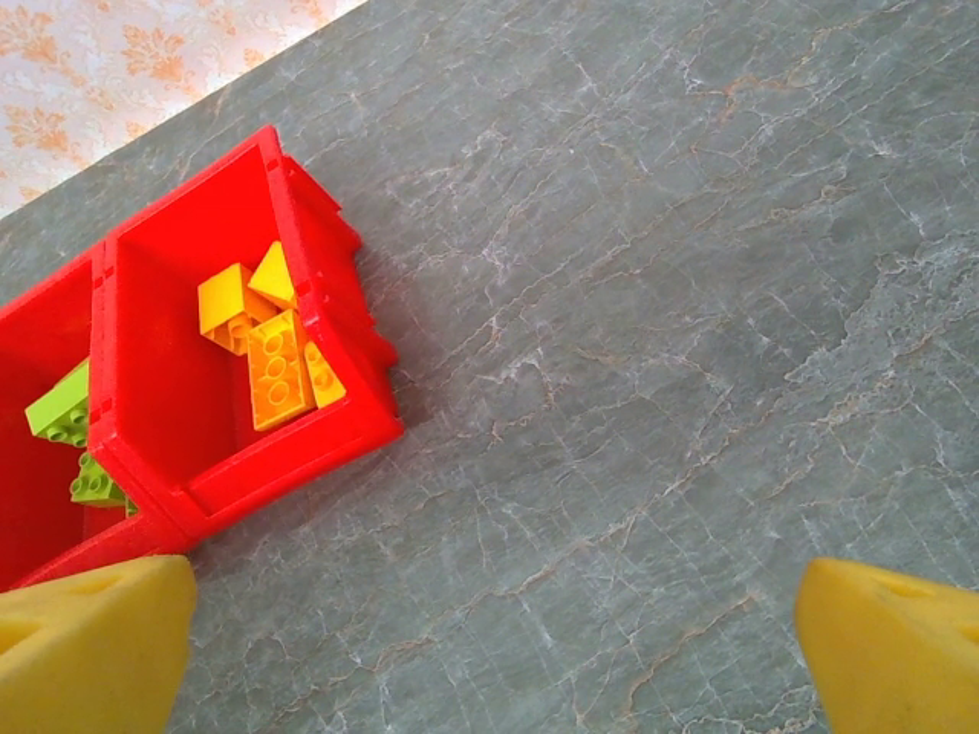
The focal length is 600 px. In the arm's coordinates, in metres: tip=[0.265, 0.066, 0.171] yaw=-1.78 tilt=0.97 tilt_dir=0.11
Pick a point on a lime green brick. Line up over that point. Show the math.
Lime green brick: at (58, 413)
Going straight down, the gripper lands at: (672, 623)
Error right in the picture ≈ -0.306 m
Error up in the picture ≈ 0.107 m
Picture right, in the arm's axes = (cos(yaw), sin(yaw)) = (cos(-1.78), sin(-1.78)) = (-0.208, -0.978)
Picture up, in the arm's axes = (-sin(yaw), cos(yaw)) = (0.978, -0.208)
Move = error right × picture right + error up × picture up = -0.306 × (-0.208, -0.978) + 0.107 × (0.978, -0.208) = (0.168, 0.277) m
New position = tip + move = (0.265, 0.066) + (0.168, 0.277) = (0.433, 0.343) m
Distance to move = √(0.168² + 0.277²) = 0.324 m
Lined up before the move (within 0.02 m)? 0.324 ≥ 0.02, so no
